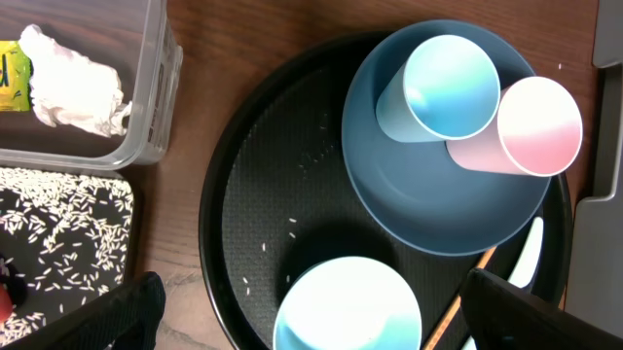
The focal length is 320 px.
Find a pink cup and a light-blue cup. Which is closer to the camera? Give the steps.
Pink cup: pixel (527, 145), depth ≈ 24.5 cm
Light-blue cup: pixel (438, 102), depth ≈ 27.6 cm
Compare the depths: 24.5 < 27.6
Answer: pink cup
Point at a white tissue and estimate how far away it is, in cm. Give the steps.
Location: (76, 95)
Endpoints: (49, 126), (87, 58)
Size in the image = sqrt((87 - 49)^2 + (126 - 58)^2) = 78 px
True size ≈ 6.0 cm
Depth = focal length * true size / size in the image = 320 * 6.0 / 78 = 24.6 cm
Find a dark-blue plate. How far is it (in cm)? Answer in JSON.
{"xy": [453, 209], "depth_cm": 30.5}
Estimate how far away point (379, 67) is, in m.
0.271
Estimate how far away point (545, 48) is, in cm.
34.9
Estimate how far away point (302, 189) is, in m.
0.288
